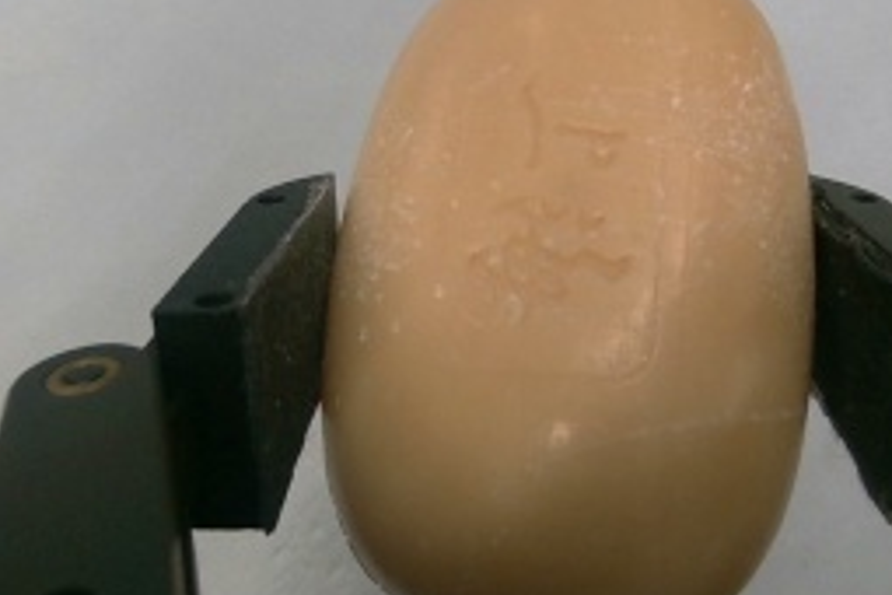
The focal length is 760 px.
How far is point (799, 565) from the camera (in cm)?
15.5
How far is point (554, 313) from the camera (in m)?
0.074
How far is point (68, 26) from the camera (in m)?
0.180
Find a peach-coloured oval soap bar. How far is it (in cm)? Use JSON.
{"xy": [575, 285], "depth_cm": 7.5}
